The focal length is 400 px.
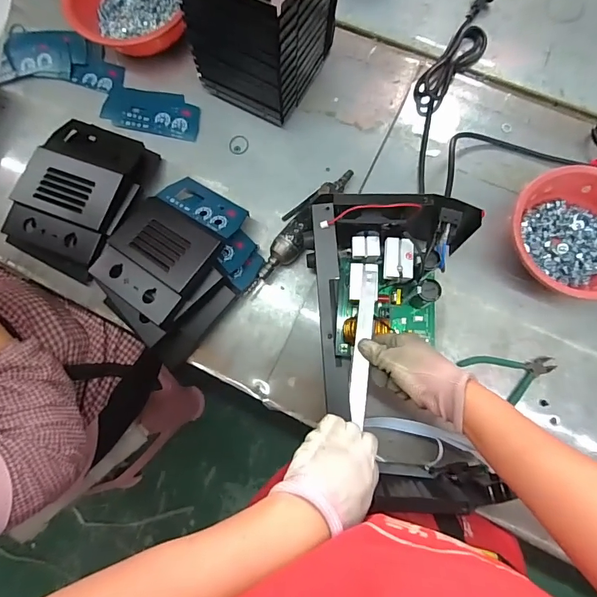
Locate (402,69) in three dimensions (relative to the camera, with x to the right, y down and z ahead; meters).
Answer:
(0.177, -0.391, 0.648)

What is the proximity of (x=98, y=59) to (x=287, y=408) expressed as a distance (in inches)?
26.81

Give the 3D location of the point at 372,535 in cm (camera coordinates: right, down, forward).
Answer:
(5.7, 17.7, 31.7)

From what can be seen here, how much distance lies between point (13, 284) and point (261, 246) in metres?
0.40

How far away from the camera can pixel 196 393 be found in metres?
1.35

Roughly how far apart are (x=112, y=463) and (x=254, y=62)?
2.635ft

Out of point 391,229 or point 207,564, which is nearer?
point 207,564

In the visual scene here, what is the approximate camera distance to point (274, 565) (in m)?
0.30

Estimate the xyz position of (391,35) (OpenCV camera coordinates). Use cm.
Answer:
(16.4, -46.7, 66.9)

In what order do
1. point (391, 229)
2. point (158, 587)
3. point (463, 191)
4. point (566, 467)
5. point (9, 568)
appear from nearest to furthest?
point (158, 587) < point (566, 467) < point (391, 229) < point (463, 191) < point (9, 568)

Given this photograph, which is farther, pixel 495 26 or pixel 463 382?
pixel 495 26

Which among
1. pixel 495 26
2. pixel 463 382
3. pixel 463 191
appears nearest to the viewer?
pixel 463 382

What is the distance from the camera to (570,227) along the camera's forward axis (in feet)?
1.89

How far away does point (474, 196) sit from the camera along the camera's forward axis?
597 millimetres

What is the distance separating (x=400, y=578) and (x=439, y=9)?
822 mm

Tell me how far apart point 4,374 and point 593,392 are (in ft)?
2.50

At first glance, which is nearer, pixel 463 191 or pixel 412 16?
pixel 463 191

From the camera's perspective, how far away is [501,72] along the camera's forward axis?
2.118 ft

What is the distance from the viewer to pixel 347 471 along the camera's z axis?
36.5 cm

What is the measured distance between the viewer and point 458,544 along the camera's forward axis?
33.4 centimetres

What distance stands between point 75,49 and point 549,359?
36.12 inches

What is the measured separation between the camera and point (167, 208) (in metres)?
0.60

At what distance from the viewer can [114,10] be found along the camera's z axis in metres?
0.67
